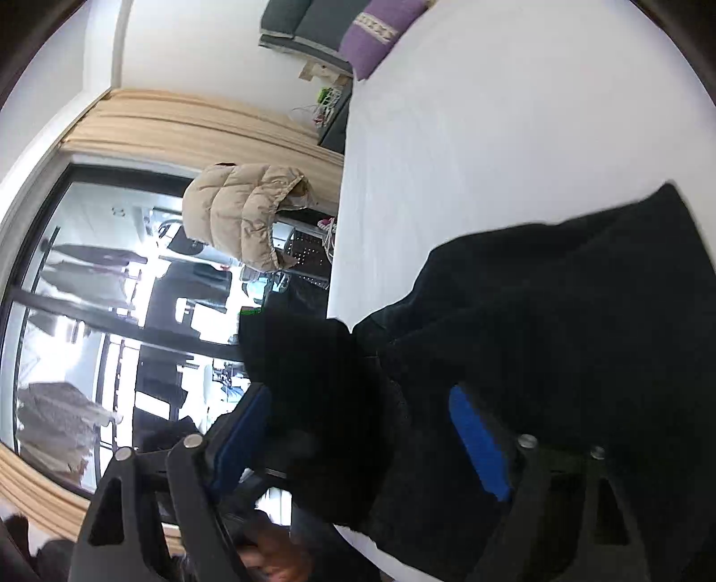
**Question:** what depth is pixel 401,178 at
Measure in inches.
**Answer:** About 13.6 inches.

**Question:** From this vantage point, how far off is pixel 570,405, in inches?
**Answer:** Pixel 570,405 sits about 3.8 inches away.

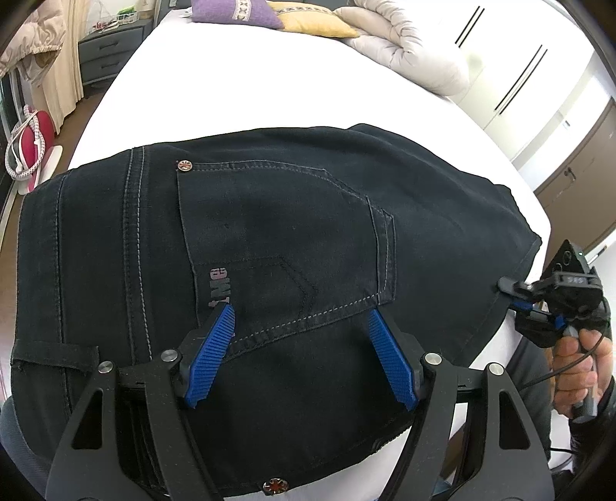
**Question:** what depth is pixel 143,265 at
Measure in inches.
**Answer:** About 4.8 inches.

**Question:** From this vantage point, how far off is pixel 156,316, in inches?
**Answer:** Pixel 156,316 sits about 4.5 inches away.

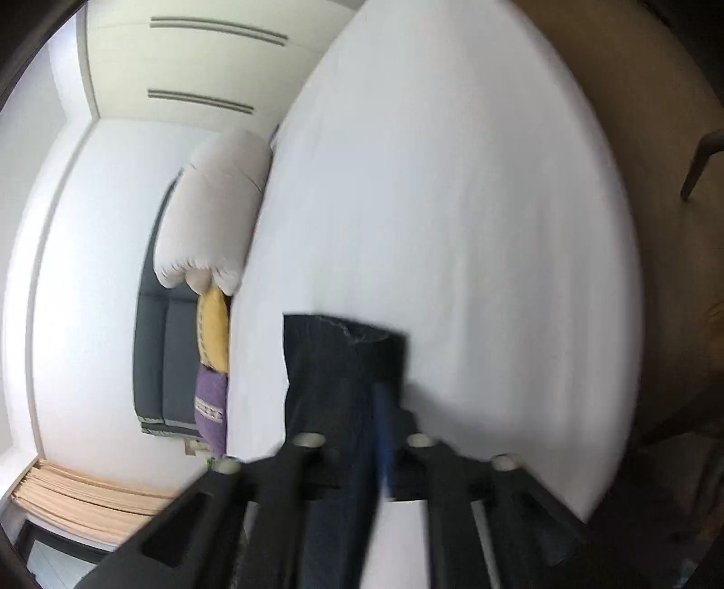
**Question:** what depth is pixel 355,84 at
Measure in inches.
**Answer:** About 11.8 inches.

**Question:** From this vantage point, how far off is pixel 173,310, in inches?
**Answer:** Pixel 173,310 sits about 67.4 inches away.

